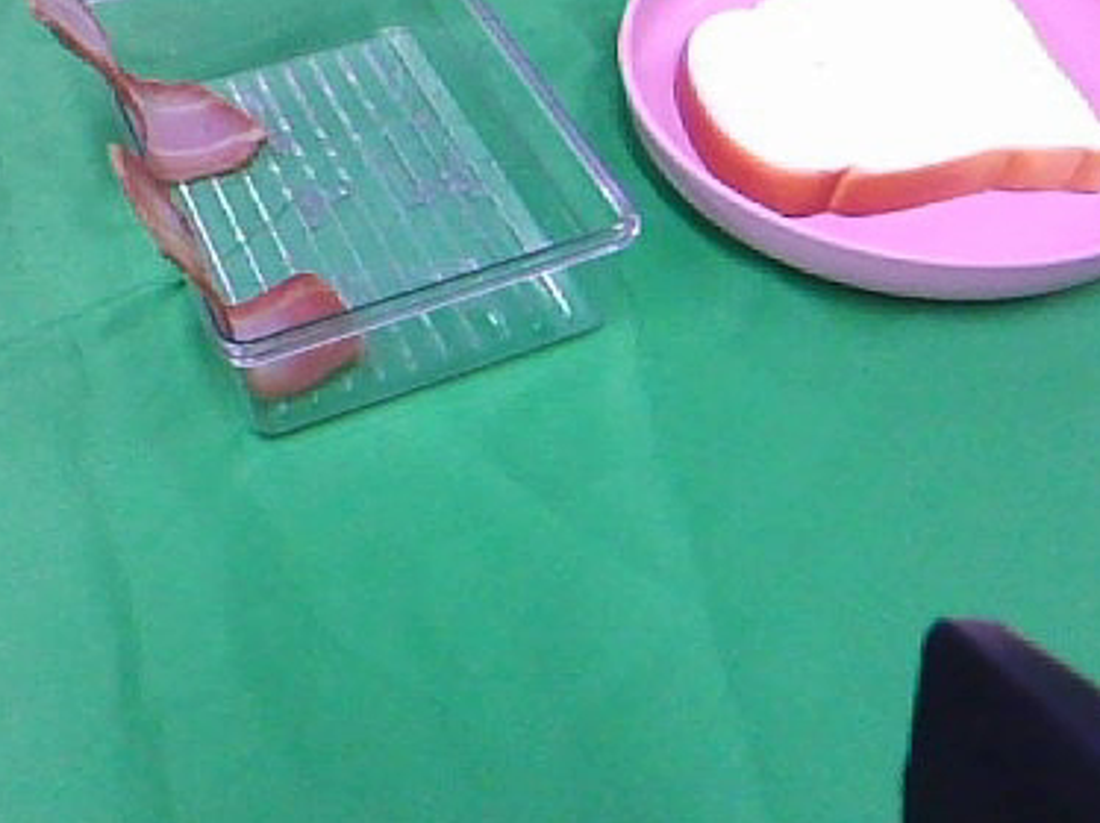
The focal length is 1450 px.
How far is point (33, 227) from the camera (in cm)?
50.6
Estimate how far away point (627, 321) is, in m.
0.474
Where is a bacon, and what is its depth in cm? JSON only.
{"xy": [195, 136], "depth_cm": 53.0}
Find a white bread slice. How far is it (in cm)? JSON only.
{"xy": [877, 92], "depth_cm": 50.5}
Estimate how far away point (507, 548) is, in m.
0.418
